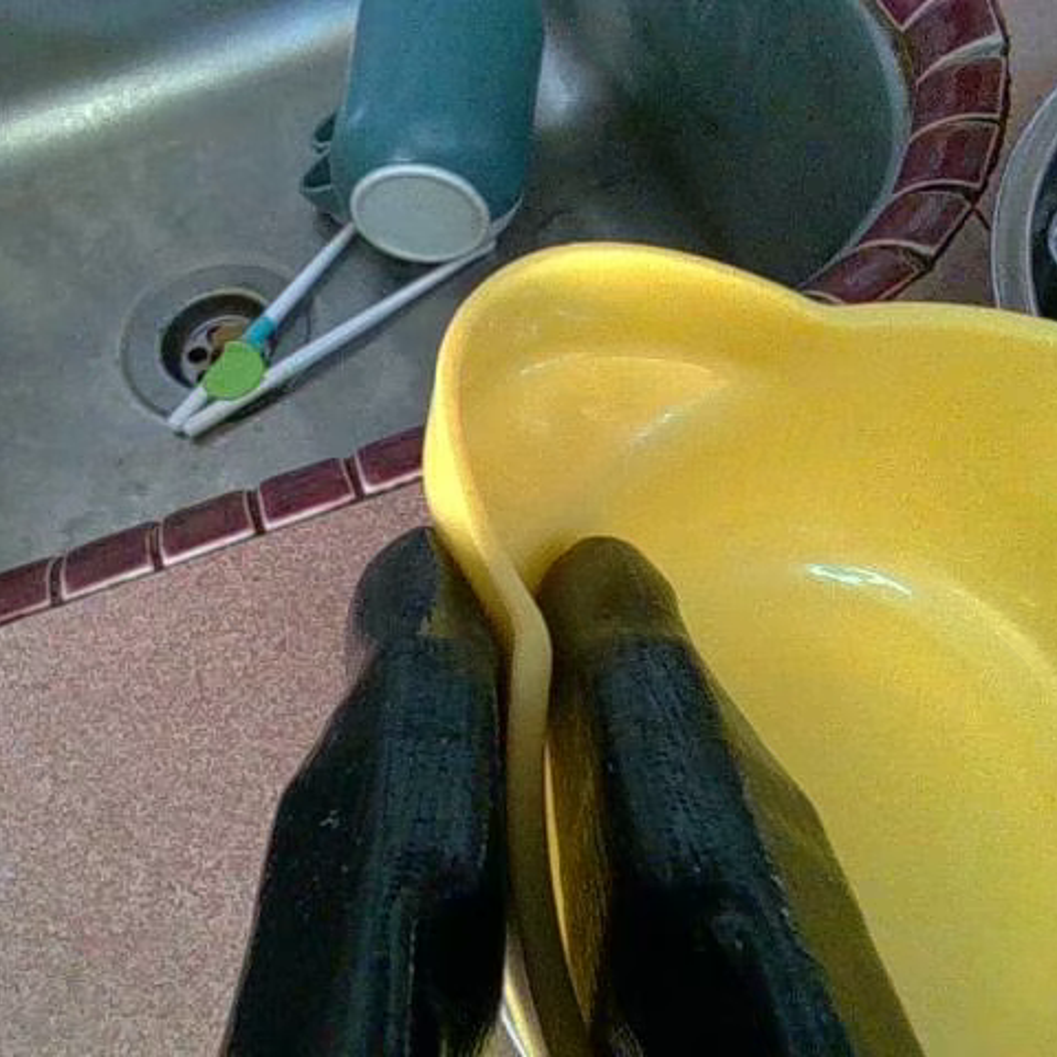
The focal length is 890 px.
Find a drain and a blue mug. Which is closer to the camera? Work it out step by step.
Drain: at (179, 329), depth: about 38.7 cm
Blue mug: at (423, 148), depth: about 31.4 cm
Compare the depths: 31.4 < 38.7
Closer: blue mug
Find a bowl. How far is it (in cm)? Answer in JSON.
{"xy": [884, 496], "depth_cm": 12.9}
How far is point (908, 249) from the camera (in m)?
0.180
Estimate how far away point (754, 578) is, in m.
0.134
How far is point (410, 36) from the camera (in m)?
0.326
